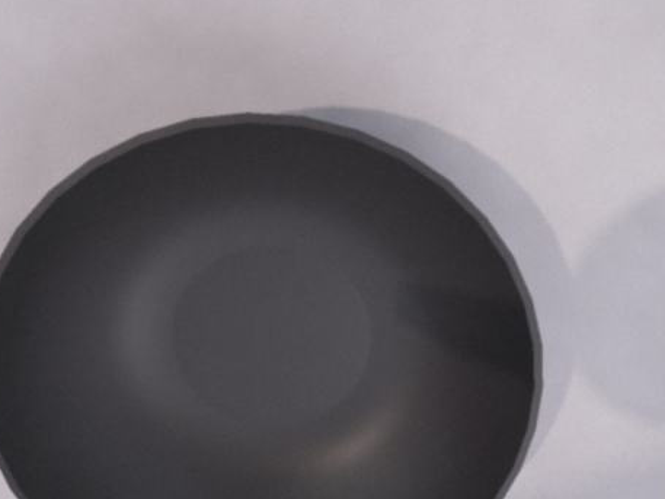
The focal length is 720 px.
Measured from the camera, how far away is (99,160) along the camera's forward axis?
21.6 cm

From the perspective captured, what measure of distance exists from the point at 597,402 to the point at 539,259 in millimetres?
71

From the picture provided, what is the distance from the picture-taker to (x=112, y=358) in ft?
0.914

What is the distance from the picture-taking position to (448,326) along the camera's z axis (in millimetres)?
271

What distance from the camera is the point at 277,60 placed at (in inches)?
10.11

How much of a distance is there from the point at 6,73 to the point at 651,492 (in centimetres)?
31.4

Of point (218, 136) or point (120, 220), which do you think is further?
point (120, 220)

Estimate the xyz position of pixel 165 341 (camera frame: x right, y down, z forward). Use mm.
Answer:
(-66, 36, 284)

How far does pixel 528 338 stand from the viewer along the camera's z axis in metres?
0.239

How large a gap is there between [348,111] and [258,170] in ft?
0.135

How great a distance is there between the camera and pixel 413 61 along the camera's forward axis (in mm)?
258

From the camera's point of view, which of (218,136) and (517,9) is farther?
(517,9)

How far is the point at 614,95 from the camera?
26.3cm

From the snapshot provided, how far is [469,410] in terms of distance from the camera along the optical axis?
0.891ft

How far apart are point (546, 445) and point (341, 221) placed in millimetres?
137

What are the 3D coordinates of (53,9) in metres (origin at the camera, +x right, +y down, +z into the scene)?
(-0.096, -0.083, 0.250)
